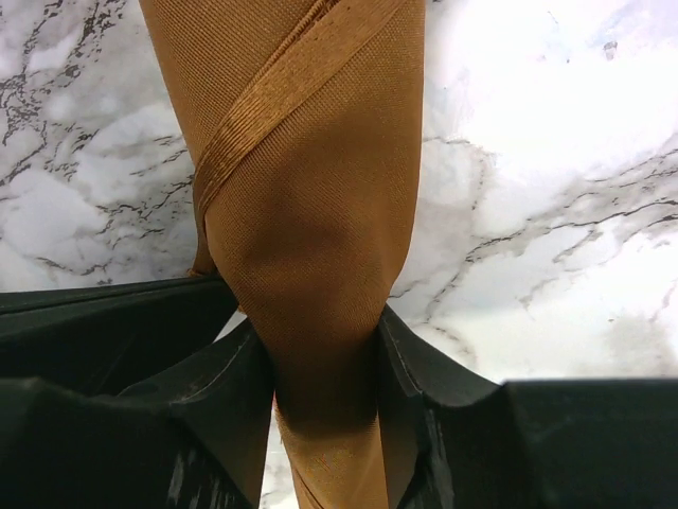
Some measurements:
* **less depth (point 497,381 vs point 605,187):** Point 605,187
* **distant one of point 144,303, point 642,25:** Point 144,303
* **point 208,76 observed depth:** 8.8cm
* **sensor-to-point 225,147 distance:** 9.2cm
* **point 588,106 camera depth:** 10.8cm
